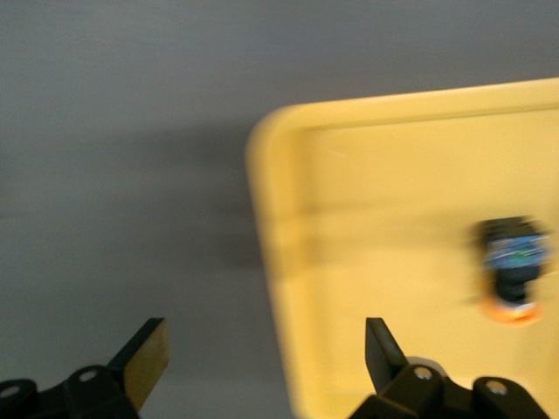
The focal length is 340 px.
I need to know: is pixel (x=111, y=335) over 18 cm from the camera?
Yes
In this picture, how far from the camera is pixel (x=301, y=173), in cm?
25.5 cm, roughly.
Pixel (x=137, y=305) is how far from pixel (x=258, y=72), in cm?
I get 26.0 cm.
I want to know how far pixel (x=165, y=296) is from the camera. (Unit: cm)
Somewhere near 33.6 cm.
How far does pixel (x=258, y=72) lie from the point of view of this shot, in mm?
Approximately 231 mm.
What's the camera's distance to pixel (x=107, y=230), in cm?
About 31.0 cm from the camera.
